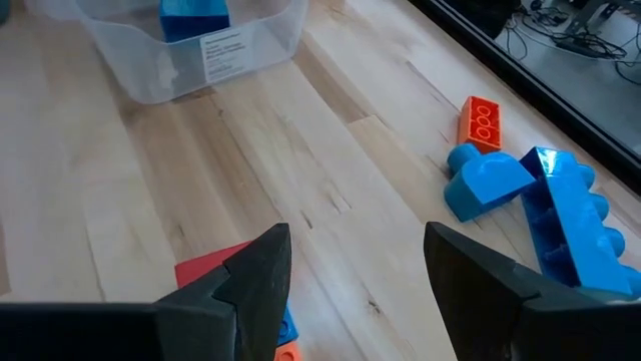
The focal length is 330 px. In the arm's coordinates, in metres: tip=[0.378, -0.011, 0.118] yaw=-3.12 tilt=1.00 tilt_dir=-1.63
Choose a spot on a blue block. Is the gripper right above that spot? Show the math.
Blue block: pixel (491, 179)
Spot straight below the gripper: (320, 324)
Error right in the picture ≈ 0.132 m
Error up in the picture ≈ 0.105 m
Picture right, in the arm's axes = (cos(yaw), sin(yaw)) = (cos(-3.12), sin(-3.12)) = (-1.000, -0.022)
Picture up, in the arm's axes = (-sin(yaw), cos(yaw)) = (0.022, -1.000)
Move = error right × picture right + error up × picture up = 0.132 × (-1.000, -0.022) + 0.105 × (0.022, -1.000) = (-0.130, -0.108) m
New position = tip + move = (0.378, -0.011) + (-0.130, -0.108) = (0.248, -0.119) m
Length of the move = √((-0.130)² + (-0.108)²) = 0.169 m
Lined up (within 0.02 m)? 0.169 ≥ 0.02, so no
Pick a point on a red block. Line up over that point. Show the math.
Red block: pixel (194, 267)
Spot straight below the gripper: (320, 324)
Error right in the picture ≈ -0.077 m
Error up in the picture ≈ 0.022 m
Picture right, in the arm's axes = (cos(yaw), sin(yaw)) = (cos(-3.12), sin(-3.12)) = (-1.000, -0.022)
Picture up, in the arm's axes = (-sin(yaw), cos(yaw)) = (0.022, -1.000)
Move = error right × picture right + error up × picture up = -0.077 × (-1.000, -0.022) + 0.022 × (0.022, -1.000) = (0.077, -0.020) m
New position = tip + move = (0.378, -0.011) + (0.077, -0.020) = (0.455, -0.031) m
Length of the move = √(0.077² + (-0.020)²) = 0.080 m
Lined up before the move (within 0.02 m)? 0.080 ≥ 0.02, so no
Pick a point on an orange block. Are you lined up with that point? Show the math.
Orange block: pixel (479, 120)
Spot straight below the gripper: (320, 324)
Error right in the picture ≈ 0.152 m
Error up in the picture ≈ 0.188 m
Picture right, in the arm's axes = (cos(yaw), sin(yaw)) = (cos(-3.12), sin(-3.12)) = (-1.000, -0.022)
Picture up, in the arm's axes = (-sin(yaw), cos(yaw)) = (0.022, -1.000)
Move = error right × picture right + error up × picture up = 0.152 × (-1.000, -0.022) + 0.188 × (0.022, -1.000) = (-0.148, -0.191) m
New position = tip + move = (0.378, -0.011) + (-0.148, -0.191) = (0.230, -0.202) m
Length of the move = √((-0.148)² + (-0.191)²) = 0.242 m
Lined up (within 0.02 m)? 0.242 ≥ 0.02, so no
